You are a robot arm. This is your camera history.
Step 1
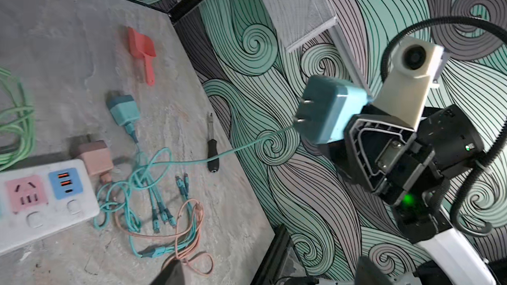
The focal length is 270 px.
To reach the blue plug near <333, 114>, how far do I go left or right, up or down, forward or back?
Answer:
4.5 cm to the right; 0.9 cm up; 10.0 cm forward.
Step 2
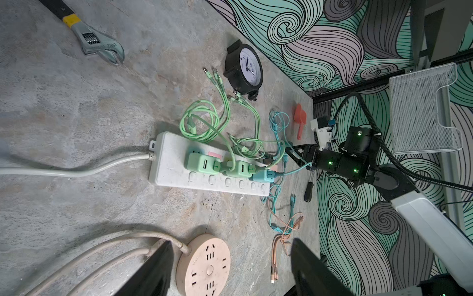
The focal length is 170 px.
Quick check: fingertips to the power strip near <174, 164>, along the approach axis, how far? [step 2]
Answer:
16.4 cm.
